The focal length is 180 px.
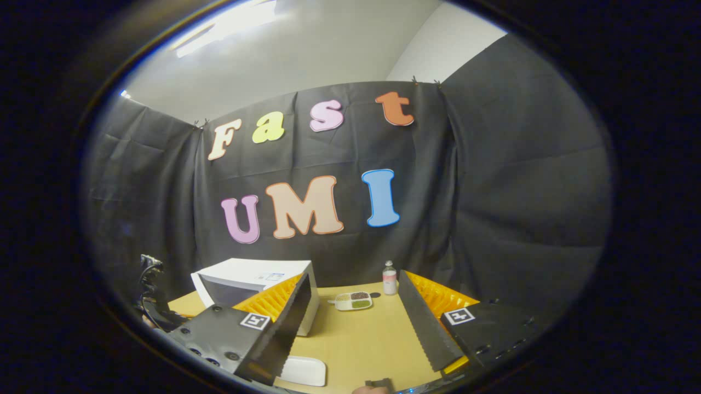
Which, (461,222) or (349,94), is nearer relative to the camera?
(461,222)

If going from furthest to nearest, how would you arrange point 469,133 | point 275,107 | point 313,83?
point 313,83, point 275,107, point 469,133

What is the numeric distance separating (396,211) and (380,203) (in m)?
0.09

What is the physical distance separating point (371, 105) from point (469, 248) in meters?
1.03

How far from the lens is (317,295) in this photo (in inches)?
26.75

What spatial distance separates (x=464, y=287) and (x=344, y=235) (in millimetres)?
750

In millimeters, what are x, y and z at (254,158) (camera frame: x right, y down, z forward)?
(-561, -281, 883)

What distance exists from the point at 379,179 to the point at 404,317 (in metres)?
0.70

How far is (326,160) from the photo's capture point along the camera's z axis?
2.853 feet

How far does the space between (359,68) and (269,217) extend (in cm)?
234.2

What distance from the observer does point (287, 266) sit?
59.7 centimetres

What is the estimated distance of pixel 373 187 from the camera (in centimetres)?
85.0

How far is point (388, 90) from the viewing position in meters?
0.88

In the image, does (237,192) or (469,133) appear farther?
(237,192)

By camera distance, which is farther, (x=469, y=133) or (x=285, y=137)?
(x=285, y=137)

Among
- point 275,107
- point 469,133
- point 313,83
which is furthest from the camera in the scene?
point 313,83

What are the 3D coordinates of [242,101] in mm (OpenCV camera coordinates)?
(-1460, -1513, 1643)

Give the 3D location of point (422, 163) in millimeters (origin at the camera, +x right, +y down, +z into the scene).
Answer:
(368, -220, 833)

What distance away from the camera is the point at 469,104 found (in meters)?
0.64

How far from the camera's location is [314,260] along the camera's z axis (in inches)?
33.02

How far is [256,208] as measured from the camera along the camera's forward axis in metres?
0.86

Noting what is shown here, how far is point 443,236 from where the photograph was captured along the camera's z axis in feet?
2.69

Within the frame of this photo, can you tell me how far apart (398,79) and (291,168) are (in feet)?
6.14
